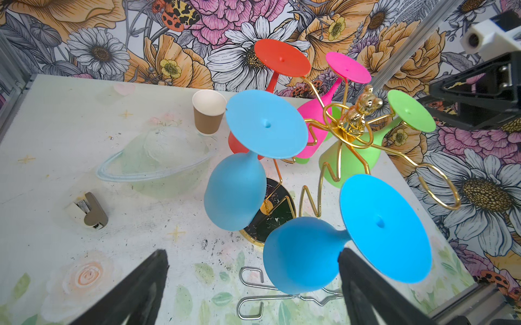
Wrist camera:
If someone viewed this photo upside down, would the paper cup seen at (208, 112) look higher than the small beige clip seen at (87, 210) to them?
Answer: no
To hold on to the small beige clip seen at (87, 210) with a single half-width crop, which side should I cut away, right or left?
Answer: right
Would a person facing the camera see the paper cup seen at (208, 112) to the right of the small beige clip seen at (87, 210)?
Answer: no
